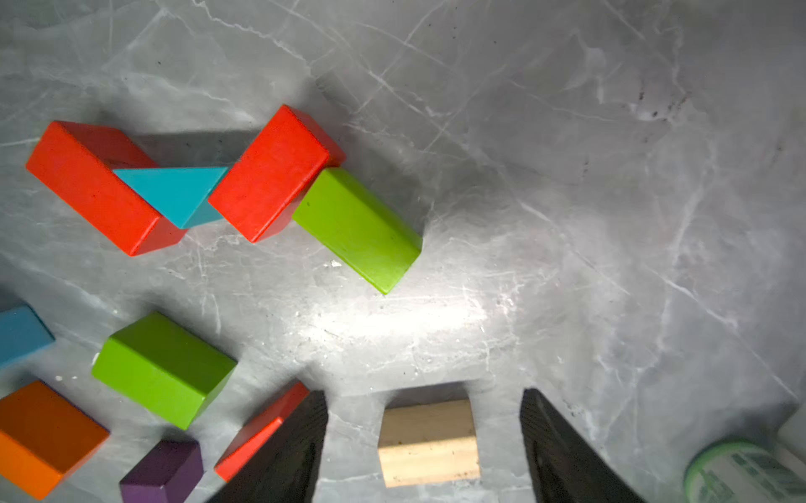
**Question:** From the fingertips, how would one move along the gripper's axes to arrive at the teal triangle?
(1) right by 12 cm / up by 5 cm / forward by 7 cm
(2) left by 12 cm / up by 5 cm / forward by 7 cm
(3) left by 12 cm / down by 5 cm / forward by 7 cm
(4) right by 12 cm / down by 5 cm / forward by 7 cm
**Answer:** (2)

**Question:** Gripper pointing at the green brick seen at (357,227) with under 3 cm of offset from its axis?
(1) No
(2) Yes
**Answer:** (1)

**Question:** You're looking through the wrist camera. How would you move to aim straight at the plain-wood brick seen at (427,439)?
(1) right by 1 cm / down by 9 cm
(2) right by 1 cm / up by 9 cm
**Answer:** (1)

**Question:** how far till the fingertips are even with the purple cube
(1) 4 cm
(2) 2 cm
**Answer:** (1)

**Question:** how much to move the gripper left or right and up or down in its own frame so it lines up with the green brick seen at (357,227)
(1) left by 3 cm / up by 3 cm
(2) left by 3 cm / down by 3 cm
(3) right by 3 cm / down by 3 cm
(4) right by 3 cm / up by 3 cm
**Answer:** (1)

